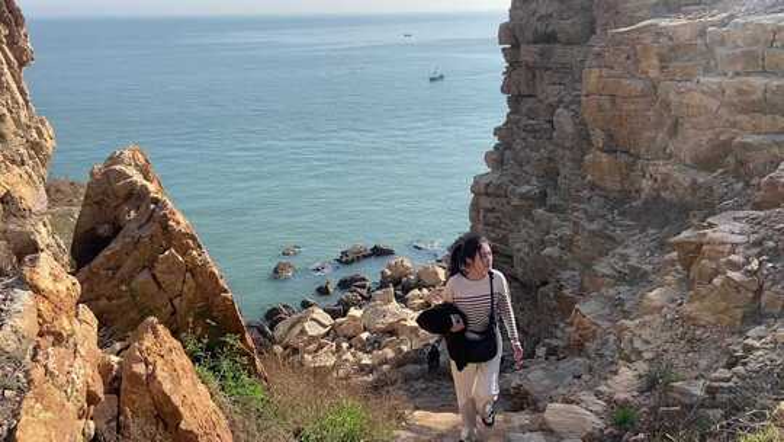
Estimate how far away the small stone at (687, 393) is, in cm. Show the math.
Edges: (668, 392), (706, 392)
True span ≈ 37.8 cm
Apparent span = 706 - 668 = 38 px
Focal length ≈ 790 px
Depth = focal length * true span / apparent span = 790 * 37.8 / 38 = 785.8 cm
